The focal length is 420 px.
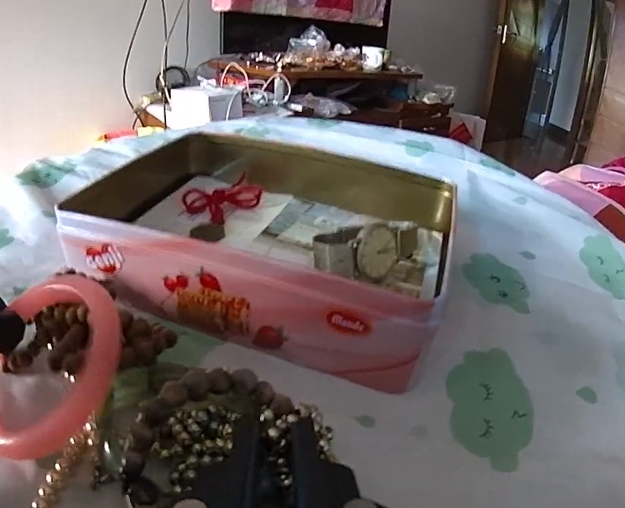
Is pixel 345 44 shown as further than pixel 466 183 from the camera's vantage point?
Yes

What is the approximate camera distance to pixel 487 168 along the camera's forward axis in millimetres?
406

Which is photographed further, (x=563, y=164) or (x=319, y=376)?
(x=563, y=164)

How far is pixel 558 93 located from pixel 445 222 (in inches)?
198.07

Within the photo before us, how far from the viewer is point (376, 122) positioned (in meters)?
1.726

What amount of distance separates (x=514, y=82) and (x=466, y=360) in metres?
3.675

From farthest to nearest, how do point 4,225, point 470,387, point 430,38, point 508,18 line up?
point 508,18
point 430,38
point 4,225
point 470,387

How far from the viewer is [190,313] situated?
18.2 centimetres

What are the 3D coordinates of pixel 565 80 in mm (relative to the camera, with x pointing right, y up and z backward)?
(2904, 2101, -3825)

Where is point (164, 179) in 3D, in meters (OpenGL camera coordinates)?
(-0.105, 0.057, -0.285)

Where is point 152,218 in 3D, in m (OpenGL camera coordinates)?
(-0.105, 0.026, -0.263)

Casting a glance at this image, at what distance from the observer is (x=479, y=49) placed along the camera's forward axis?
2606mm

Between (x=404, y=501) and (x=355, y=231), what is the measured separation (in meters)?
0.140

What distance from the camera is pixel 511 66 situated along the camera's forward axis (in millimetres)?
2922

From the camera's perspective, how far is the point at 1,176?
1202 millimetres

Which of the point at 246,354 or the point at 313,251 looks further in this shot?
the point at 313,251

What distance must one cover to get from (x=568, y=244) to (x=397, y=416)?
0.238 m

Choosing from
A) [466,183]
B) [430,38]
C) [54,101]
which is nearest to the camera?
[466,183]

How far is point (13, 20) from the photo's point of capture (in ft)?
3.216

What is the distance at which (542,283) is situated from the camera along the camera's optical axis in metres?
0.249

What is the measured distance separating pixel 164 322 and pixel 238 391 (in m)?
0.080

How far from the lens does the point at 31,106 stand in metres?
1.173

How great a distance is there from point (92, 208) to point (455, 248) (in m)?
0.233
